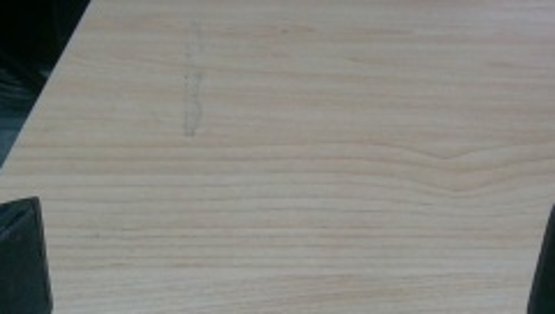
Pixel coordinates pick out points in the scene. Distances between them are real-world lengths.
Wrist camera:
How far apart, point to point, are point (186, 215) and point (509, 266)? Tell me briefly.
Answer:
Somewhere around 122 mm.
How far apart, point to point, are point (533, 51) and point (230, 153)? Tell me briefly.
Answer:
Somewhere around 250 mm.
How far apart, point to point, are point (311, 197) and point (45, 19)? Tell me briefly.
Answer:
Somewhere around 1161 mm.
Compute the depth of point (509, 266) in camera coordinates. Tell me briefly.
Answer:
Close to 186 mm.
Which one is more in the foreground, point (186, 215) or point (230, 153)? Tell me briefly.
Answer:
Looks like point (186, 215).
